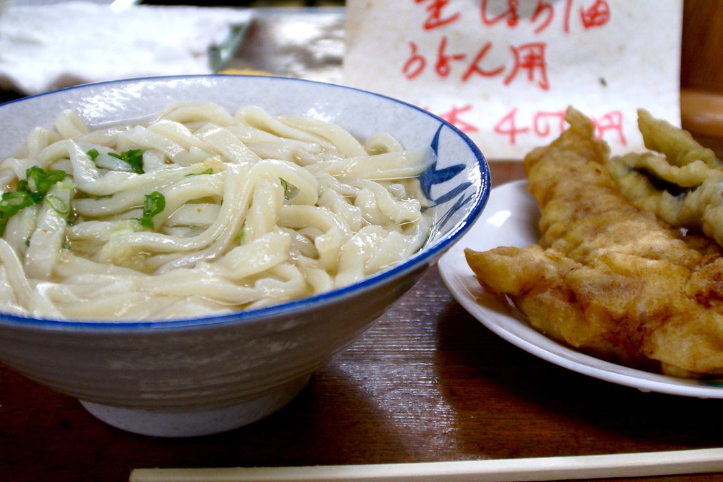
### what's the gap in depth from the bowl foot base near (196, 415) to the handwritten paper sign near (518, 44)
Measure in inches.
Around 8.1 in deeper.

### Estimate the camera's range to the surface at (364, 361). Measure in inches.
Looks like 16.5 in.

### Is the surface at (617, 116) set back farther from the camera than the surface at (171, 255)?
yes

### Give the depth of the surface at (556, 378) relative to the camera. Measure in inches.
About 16.3 in.

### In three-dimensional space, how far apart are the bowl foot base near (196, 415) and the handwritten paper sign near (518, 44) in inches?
About 11.7 in, straight-line.

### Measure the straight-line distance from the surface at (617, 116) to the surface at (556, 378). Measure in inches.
roughly 8.7 in

